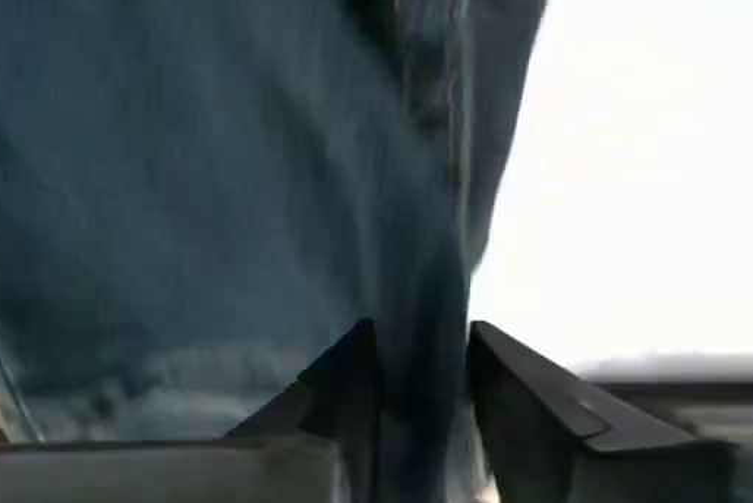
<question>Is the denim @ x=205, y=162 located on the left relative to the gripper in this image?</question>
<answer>Yes</answer>
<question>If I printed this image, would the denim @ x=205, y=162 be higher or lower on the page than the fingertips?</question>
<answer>Higher</answer>
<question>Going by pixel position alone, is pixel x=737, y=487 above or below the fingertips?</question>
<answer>Below</answer>
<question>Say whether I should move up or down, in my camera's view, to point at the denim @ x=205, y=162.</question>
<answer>up</answer>
